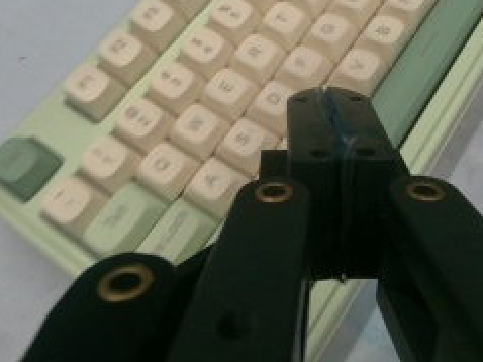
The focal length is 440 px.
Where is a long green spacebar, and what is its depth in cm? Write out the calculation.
Pixel: (433, 47)
Edges: (419, 28), (458, 53)
Size in the image = sqrt((458 - 419)^2 + (53 - 28)^2) = 46 px
Real size ≈ 1.8 cm
Distance = focal length * real size / size in the image = 440 * 1.8 / 46 = 17.2 cm
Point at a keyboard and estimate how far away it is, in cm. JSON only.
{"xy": [362, 1], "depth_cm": 17.8}
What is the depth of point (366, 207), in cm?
8.6
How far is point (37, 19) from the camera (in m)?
0.24
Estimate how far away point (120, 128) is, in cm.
16.0
